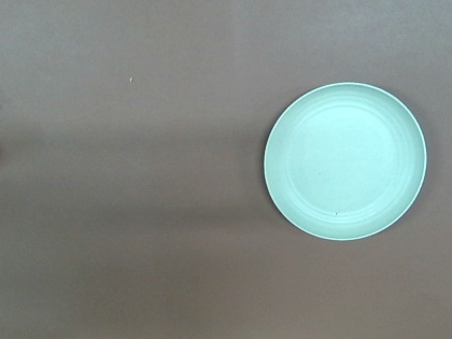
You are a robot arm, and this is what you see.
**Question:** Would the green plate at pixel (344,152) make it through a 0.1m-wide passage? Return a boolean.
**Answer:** False

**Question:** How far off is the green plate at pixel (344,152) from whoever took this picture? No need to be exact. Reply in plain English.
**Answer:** The camera is 0.60m from the green plate at pixel (344,152).

